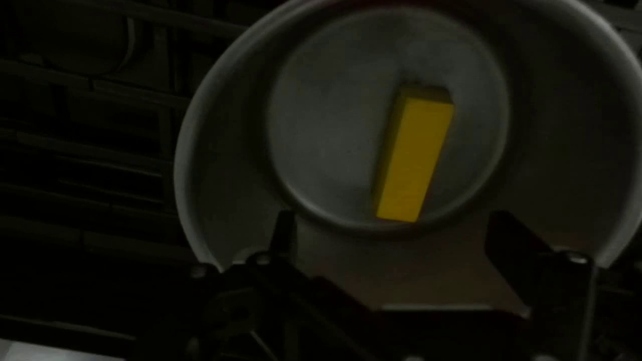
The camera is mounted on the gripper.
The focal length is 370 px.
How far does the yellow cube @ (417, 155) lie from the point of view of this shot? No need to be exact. 8 inches or so.
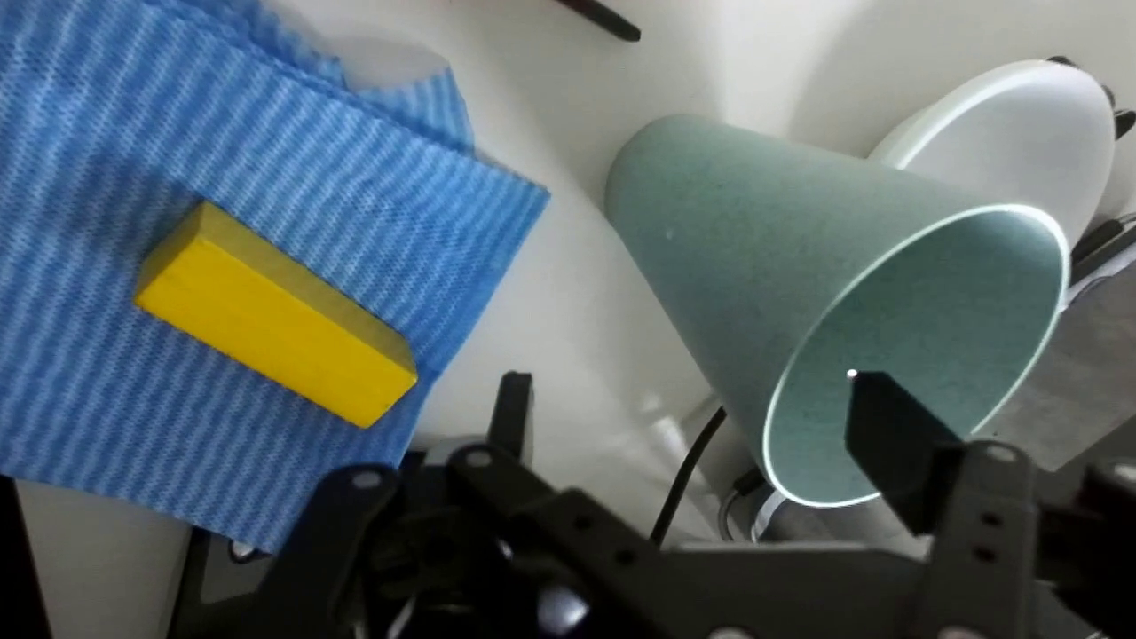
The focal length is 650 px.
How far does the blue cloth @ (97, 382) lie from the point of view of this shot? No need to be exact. 8 inches or so.
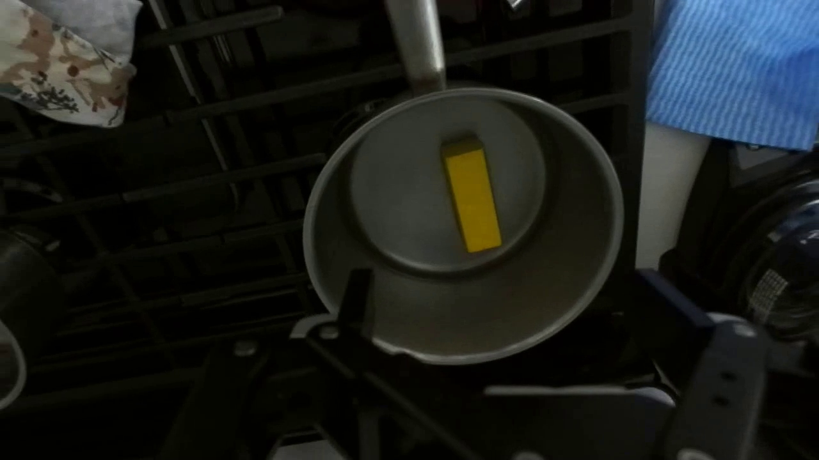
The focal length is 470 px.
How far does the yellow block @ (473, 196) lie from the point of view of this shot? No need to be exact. 13 inches or so.
